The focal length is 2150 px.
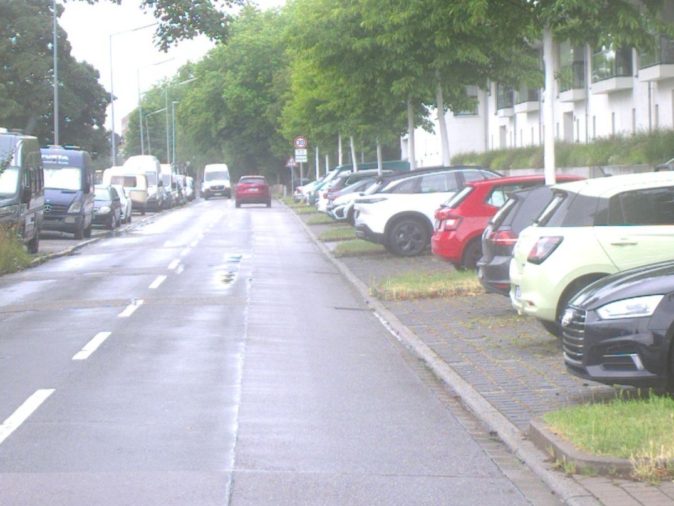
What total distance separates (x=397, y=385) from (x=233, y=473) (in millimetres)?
5484

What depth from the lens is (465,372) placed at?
710 inches

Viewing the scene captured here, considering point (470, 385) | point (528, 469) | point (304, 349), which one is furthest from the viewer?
point (304, 349)

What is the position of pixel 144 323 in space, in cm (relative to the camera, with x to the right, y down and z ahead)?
(-213, 78, 2368)

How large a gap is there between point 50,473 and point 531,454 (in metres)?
2.83

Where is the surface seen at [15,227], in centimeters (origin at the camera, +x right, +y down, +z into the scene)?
(-594, -45, 3950)

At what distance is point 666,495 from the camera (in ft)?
34.5

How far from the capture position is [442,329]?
23210 mm

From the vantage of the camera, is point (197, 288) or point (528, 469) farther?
point (197, 288)

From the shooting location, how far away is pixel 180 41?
41.2 metres

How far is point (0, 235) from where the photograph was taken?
38.7 metres

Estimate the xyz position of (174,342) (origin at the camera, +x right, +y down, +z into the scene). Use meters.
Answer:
(-1.56, 0.85, 20.56)

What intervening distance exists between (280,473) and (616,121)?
6704 cm

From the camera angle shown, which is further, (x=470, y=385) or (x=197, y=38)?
(x=197, y=38)

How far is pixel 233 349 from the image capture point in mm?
19867

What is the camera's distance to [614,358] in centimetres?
1388

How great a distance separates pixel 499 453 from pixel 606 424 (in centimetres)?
72

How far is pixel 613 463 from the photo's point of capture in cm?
1119

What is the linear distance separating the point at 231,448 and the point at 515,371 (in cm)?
587

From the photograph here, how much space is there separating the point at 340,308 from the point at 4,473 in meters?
16.0

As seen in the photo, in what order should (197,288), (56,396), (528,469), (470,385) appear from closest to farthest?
(528,469)
(56,396)
(470,385)
(197,288)

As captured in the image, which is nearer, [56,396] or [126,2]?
[56,396]

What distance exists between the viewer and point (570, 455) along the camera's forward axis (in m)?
11.7
